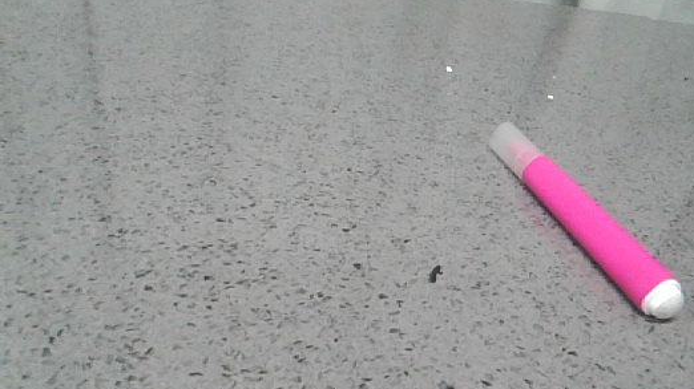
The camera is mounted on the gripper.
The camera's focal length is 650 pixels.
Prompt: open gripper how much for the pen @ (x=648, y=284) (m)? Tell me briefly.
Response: The pen @ (x=648, y=284): about 0.017 meters.

